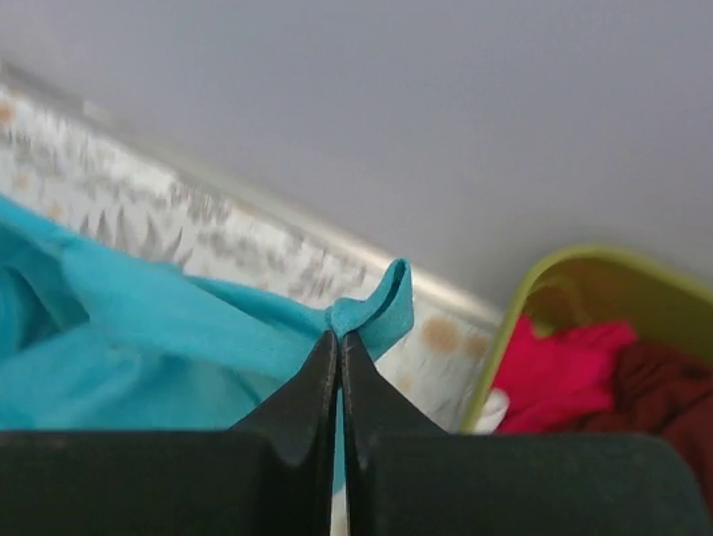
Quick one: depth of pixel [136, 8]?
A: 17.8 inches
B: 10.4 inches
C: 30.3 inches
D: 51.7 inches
A
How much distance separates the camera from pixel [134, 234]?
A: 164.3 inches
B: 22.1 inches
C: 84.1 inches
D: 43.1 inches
B
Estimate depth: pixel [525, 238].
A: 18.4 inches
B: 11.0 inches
A
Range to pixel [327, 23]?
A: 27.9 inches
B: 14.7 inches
B
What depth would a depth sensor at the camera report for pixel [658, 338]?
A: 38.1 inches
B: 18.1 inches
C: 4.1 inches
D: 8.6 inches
B
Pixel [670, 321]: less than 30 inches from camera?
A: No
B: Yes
B
